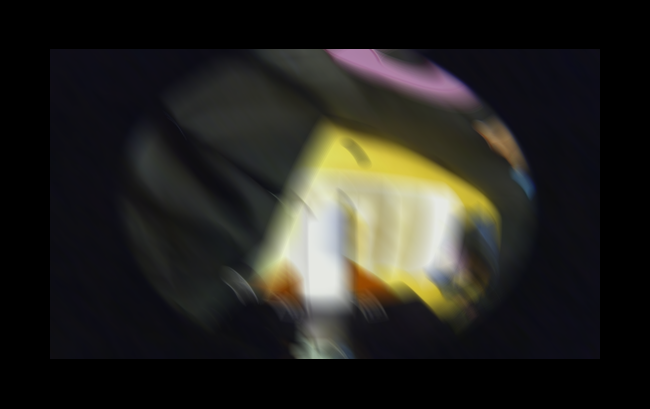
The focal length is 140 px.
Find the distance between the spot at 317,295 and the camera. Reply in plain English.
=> The spot at 317,295 sits 3.6 in from the camera.
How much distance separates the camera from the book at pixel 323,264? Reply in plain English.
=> The depth of the book at pixel 323,264 is 4.0 in.
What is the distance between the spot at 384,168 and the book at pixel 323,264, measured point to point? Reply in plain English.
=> The book at pixel 323,264 lies at a distance from the spot at 384,168 of about 18.3 in.
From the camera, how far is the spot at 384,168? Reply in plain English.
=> The distance from the camera to the spot at 384,168 is 17.8 in.
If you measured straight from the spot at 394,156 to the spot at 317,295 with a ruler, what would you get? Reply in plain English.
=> The spot at 394,156 and the spot at 317,295 are 22.2 in apart.
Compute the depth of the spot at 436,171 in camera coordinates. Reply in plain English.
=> The spot at 436,171 is at a depth of 17.3 in.
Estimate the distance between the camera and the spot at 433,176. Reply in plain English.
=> From where the picture was taken, the spot at 433,176 is about 17.3 in away.
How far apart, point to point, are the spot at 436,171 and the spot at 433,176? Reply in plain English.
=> From the spot at 436,171 to the spot at 433,176 it is 1.7 in.
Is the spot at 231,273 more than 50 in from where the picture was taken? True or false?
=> false
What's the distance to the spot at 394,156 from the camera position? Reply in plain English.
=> The camera sees the spot at 394,156 at a depth of 18.2 in.
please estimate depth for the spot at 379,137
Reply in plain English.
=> The distance between the lens and the spot at 379,137 is 18.6 in.
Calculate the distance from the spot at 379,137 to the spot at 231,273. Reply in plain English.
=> A string stretched from the spot at 379,137 to the spot at 231,273 would measure 50.3 in.
